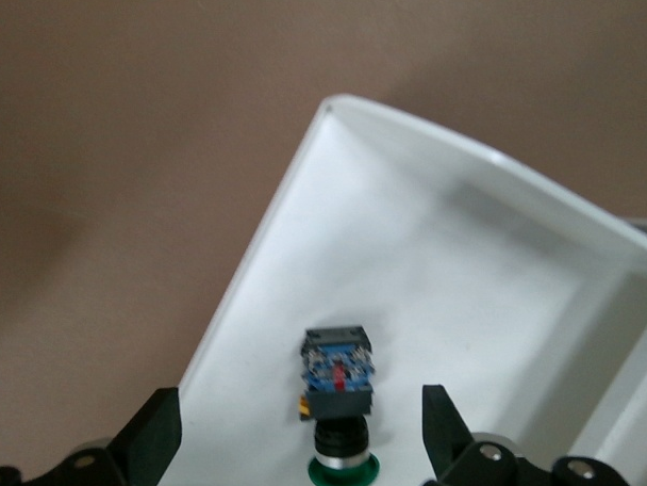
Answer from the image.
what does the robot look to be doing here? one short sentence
It seems to be reaching to pick up a green push-button switch from a white bin.
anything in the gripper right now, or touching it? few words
nothing, jaws look open
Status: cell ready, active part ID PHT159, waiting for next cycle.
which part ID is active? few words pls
PHT159
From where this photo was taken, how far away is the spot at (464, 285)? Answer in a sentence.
It's 275 millimeters away.
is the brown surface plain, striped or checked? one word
plain
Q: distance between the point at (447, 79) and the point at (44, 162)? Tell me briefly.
Roughly 293 millimeters.
